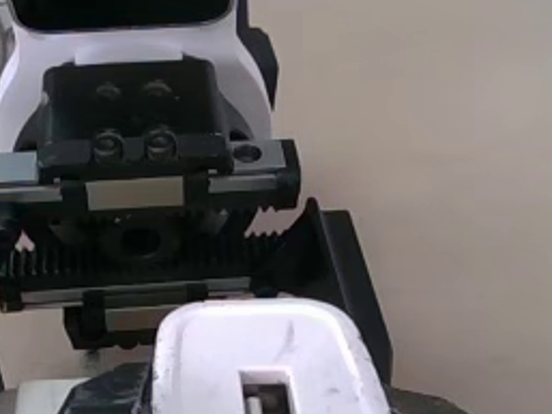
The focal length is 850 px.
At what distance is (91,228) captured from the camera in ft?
0.53

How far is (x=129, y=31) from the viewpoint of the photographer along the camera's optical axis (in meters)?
0.18

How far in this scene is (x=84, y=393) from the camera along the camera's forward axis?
0.08 meters

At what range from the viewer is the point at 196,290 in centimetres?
17.0

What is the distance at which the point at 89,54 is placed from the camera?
0.18m

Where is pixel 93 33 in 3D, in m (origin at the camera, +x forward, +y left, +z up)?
(0.181, 0.038, 0.036)

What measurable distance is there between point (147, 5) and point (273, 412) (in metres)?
0.12

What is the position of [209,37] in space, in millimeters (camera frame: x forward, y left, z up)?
(188, 15, 36)

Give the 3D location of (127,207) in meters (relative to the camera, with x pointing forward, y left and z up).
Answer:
(0.155, 0.027, 0.000)

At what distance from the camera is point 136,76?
180mm

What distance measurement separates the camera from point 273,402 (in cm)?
8.1

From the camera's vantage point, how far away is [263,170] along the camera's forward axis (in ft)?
0.51

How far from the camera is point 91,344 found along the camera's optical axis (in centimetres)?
17.8
